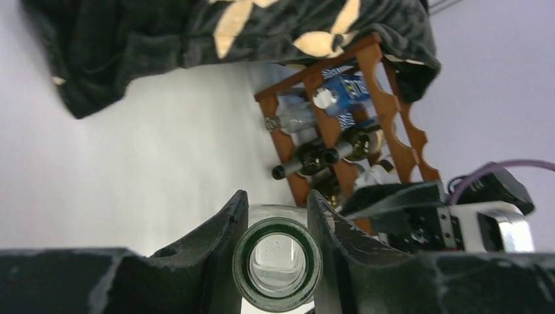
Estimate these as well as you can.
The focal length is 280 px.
**Let me know the depth of the spot at pixel (510, 17). (in centimetres) Format: JSON**
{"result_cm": 74.7}

**How far does the camera sit from the spot at pixel (484, 71), in centimetres? Format: JSON**
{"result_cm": 77.4}

**Say the depth of the spot at pixel (169, 251). (in centimetres) Format: JSON**
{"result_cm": 7.4}

**distance camera the spot at pixel (446, 236)
(in centimetres) Format: JSON**
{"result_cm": 29.9}

**The spot at pixel (406, 205) or the spot at pixel (324, 244): which one is farther away from the camera? Format: JSON**
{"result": "spot at pixel (406, 205)"}

**How far away does the spot at pixel (66, 196) sit from the point where this was shot, in centimetres? Format: JSON**
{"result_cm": 29.1}

